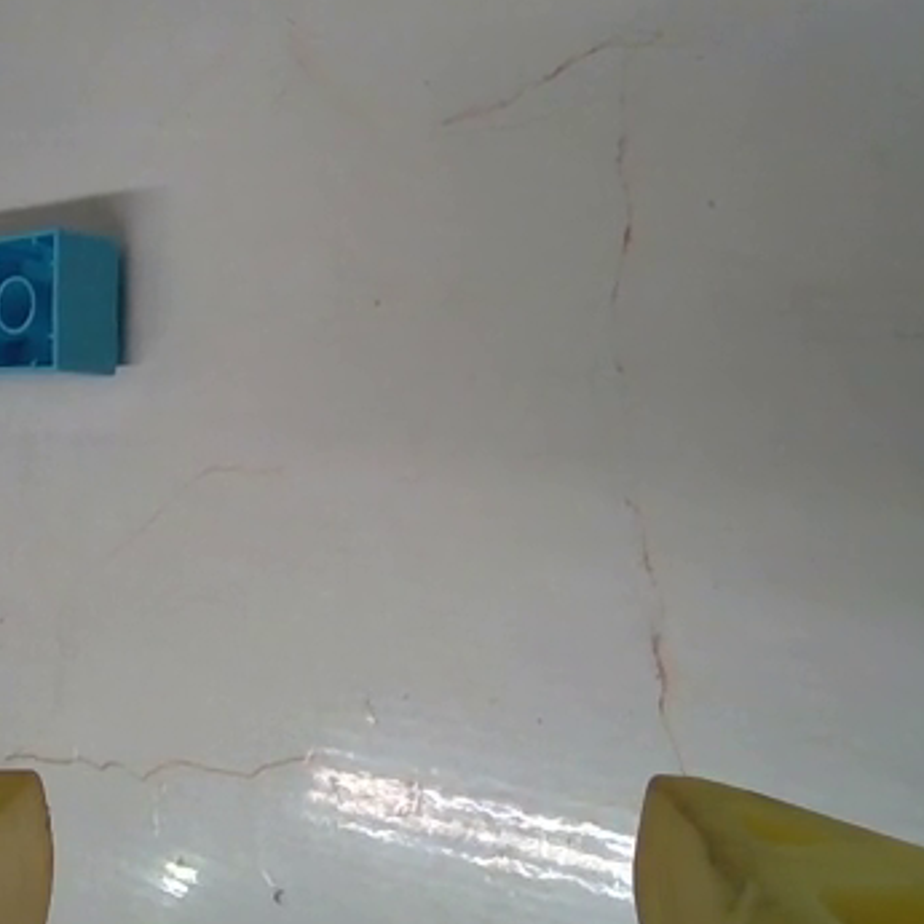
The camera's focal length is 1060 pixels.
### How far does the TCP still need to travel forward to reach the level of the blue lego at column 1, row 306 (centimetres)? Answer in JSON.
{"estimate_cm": 16.0}

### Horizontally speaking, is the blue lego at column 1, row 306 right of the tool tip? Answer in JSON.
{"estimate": false}

